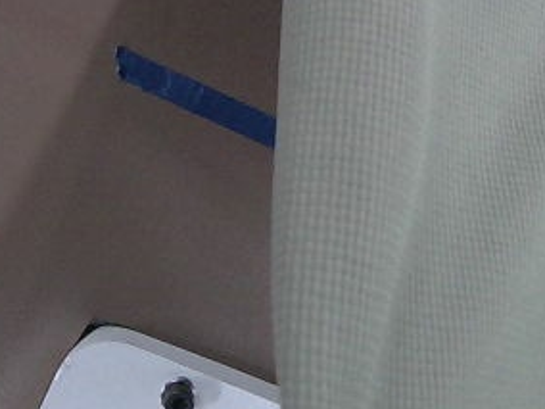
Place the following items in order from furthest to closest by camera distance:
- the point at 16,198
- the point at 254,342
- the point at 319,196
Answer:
the point at 254,342 > the point at 16,198 > the point at 319,196

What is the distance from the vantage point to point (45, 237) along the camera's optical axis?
0.297 m

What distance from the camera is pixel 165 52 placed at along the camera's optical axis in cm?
28.8

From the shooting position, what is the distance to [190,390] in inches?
11.83

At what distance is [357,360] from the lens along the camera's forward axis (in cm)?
16.8

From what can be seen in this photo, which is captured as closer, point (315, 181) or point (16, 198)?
point (315, 181)

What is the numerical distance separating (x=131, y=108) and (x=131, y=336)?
7.5cm

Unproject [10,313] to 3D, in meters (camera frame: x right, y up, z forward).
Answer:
(-0.088, -0.036, 0.303)

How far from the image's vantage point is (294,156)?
0.177 metres

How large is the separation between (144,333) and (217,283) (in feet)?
0.099

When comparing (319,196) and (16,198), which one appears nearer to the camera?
(319,196)

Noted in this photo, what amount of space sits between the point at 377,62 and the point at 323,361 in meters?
0.060

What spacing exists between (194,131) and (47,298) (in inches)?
2.96

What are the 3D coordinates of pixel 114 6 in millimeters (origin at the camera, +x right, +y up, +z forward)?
(-51, 64, 283)

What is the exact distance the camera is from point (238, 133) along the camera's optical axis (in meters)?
0.295

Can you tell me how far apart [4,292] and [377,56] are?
0.572 ft

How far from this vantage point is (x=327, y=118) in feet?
0.577

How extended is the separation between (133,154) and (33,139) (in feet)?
0.107

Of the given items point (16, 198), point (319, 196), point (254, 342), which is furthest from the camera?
point (254, 342)

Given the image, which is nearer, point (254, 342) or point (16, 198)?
point (16, 198)

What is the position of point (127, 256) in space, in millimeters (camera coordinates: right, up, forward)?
(-49, -17, 302)

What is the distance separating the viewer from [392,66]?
0.180 metres

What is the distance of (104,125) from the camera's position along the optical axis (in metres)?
0.291
